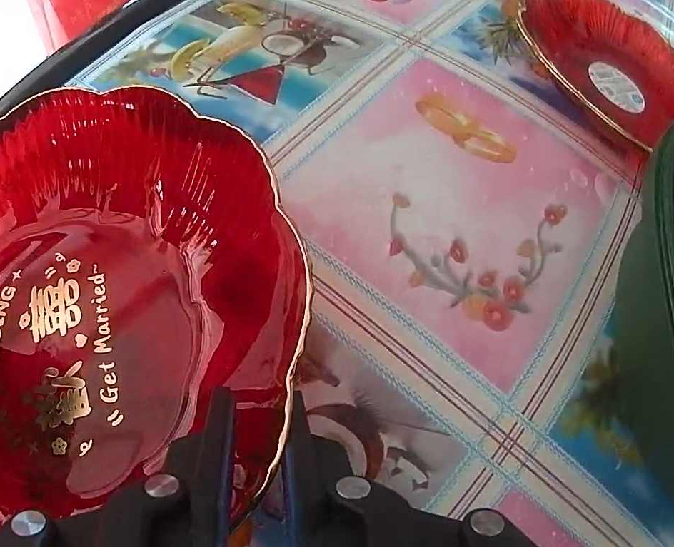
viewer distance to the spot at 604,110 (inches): 8.2
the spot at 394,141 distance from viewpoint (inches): 7.5
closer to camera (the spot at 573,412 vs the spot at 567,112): spot at 573,412
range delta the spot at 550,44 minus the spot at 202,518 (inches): 6.1
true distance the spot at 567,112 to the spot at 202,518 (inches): 9.6
